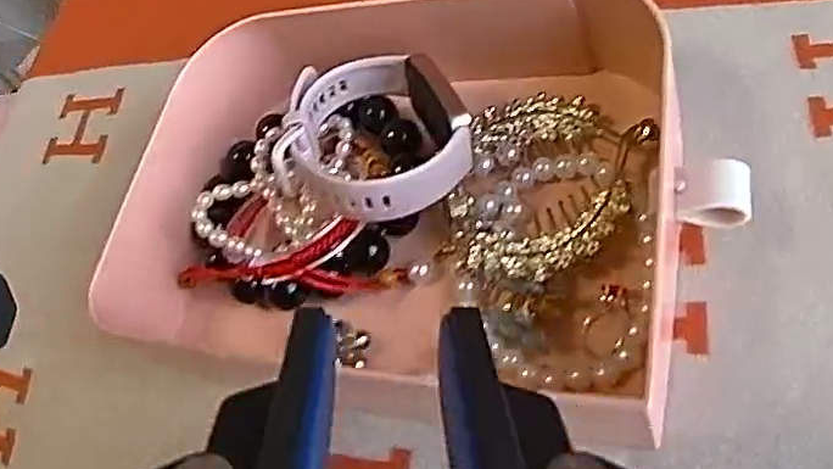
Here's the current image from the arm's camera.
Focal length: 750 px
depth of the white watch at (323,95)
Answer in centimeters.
25.7 centimeters
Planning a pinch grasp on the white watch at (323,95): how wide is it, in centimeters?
5.6 centimeters
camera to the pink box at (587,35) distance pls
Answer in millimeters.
241 millimeters
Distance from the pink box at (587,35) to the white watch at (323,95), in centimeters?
9.2 centimeters
